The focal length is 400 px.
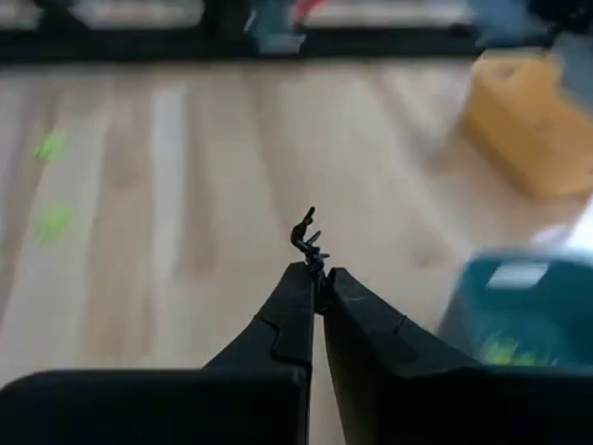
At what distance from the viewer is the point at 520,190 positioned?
36.0 centimetres

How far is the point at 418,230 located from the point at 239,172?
0.152 meters

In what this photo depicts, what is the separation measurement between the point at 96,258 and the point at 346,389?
232 mm

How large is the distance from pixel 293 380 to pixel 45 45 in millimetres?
493

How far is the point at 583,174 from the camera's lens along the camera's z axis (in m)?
0.339

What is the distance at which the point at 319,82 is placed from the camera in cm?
44.7

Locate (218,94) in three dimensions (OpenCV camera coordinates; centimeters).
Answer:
(-8.1, -13.2, 41.0)

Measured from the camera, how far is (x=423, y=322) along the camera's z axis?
26.1cm

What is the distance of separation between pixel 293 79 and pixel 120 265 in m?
0.284

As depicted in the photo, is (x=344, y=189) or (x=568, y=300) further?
(x=344, y=189)

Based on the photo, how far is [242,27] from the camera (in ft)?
1.470

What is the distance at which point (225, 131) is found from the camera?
0.370 m

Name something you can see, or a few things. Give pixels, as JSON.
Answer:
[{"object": "black spider", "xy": [313, 255]}]

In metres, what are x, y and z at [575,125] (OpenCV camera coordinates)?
(0.275, -0.096, 0.397)

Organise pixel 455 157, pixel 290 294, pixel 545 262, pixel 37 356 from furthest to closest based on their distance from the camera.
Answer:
pixel 455 157, pixel 545 262, pixel 37 356, pixel 290 294

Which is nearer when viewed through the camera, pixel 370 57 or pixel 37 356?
pixel 37 356

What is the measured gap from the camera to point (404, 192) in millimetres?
342

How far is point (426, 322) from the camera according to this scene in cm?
26.1
